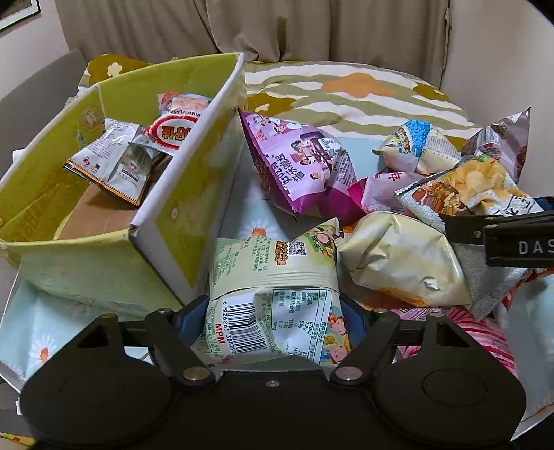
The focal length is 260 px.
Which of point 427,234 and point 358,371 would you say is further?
point 427,234

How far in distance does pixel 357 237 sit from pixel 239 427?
14.4 centimetres

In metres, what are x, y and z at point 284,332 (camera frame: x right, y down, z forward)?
(0.006, 0.046, 0.124)

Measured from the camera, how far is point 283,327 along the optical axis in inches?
4.89

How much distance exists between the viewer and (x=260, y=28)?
95.9cm

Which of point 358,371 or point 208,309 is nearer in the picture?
point 358,371

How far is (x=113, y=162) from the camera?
257 millimetres

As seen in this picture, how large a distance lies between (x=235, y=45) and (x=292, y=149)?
122.7cm

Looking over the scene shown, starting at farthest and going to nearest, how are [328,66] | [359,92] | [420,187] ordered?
[328,66] → [359,92] → [420,187]

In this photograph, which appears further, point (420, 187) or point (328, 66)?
point (328, 66)

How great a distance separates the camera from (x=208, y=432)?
0.040 metres

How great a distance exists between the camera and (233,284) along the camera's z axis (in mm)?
131

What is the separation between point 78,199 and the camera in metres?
0.293

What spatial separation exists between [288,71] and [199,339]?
1.100 meters

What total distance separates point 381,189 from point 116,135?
30.7 centimetres

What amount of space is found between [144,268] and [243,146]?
0.817 feet

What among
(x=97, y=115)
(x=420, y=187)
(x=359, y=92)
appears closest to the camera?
(x=420, y=187)

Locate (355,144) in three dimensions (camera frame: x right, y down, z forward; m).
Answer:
(0.116, -0.136, 0.335)

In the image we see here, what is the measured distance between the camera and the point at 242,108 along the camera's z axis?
0.271 m

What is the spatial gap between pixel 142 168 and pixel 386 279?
0.975 feet

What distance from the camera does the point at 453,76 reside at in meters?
0.896

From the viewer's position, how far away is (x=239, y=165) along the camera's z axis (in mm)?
317

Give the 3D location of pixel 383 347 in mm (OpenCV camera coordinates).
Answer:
(35, 34, 72)
